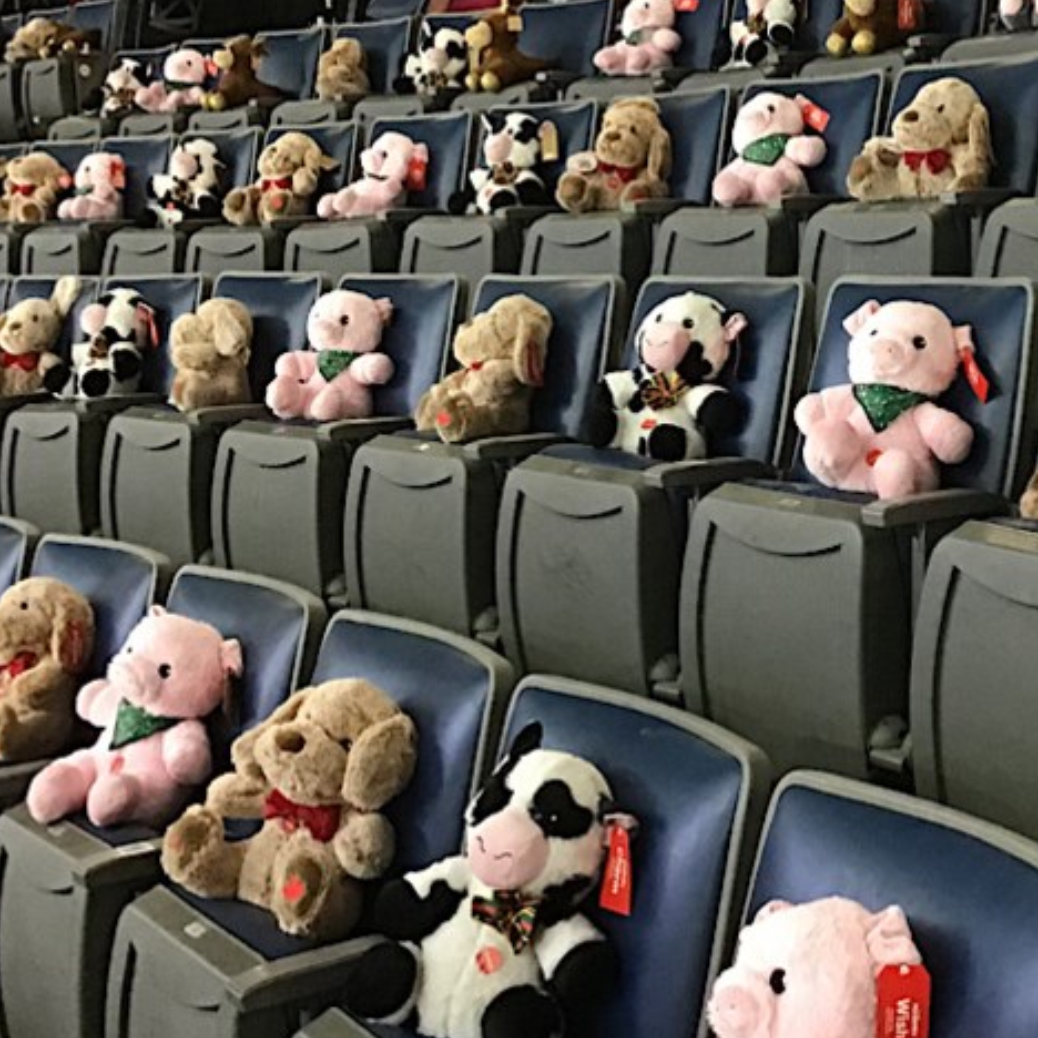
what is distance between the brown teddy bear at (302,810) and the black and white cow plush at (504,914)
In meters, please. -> 0.49
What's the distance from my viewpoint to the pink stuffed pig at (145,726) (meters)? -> 3.75
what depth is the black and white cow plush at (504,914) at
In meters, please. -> 3.01
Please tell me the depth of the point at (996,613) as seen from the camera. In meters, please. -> 3.31
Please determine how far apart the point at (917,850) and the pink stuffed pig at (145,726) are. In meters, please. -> 1.48
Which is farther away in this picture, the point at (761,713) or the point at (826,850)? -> point at (761,713)
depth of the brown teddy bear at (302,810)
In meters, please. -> 3.39
